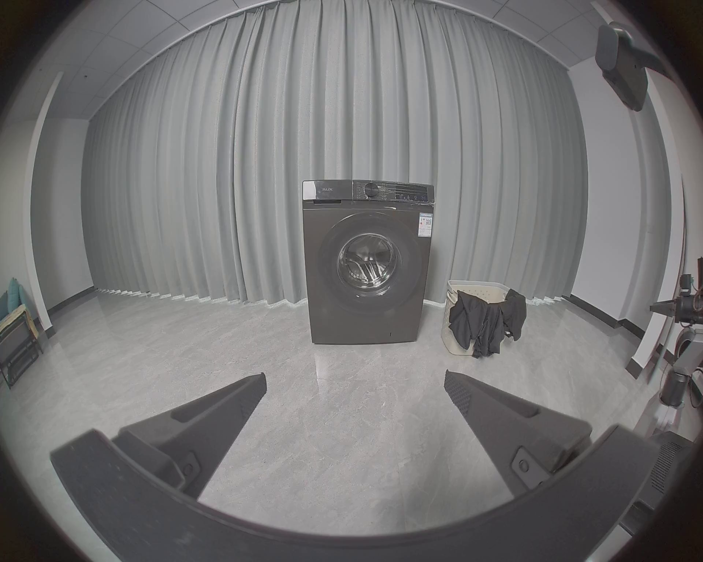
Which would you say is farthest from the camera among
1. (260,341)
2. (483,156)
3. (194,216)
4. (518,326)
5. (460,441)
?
(194,216)

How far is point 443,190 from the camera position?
125.1 cm

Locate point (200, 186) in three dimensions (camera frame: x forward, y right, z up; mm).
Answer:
(1182, -1212, 755)

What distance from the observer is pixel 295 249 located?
1.39 m

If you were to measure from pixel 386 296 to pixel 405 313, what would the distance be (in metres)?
0.17

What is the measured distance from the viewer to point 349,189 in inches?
30.09

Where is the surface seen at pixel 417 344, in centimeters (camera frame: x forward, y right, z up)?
(104.2, 38.9, -37.0)

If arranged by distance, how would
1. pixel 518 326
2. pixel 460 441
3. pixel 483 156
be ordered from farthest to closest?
pixel 483 156 > pixel 518 326 > pixel 460 441

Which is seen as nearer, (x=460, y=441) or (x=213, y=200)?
(x=460, y=441)

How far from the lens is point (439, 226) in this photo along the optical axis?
134.2 cm

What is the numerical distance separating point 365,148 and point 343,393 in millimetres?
1438

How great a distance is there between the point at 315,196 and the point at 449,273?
1.16 metres

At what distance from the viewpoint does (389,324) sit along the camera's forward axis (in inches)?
39.06

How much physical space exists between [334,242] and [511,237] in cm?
150.3

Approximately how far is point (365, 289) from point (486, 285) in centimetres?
75.5

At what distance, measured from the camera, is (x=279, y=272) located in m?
1.47

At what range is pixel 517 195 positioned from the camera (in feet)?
3.80

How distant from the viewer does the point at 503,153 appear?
110.7 centimetres

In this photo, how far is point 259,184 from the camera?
119.9 centimetres

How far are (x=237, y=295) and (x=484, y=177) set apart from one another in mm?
2266

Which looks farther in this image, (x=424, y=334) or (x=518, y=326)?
(x=424, y=334)

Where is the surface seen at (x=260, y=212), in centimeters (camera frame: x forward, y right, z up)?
(126.3, -65.8, 49.7)
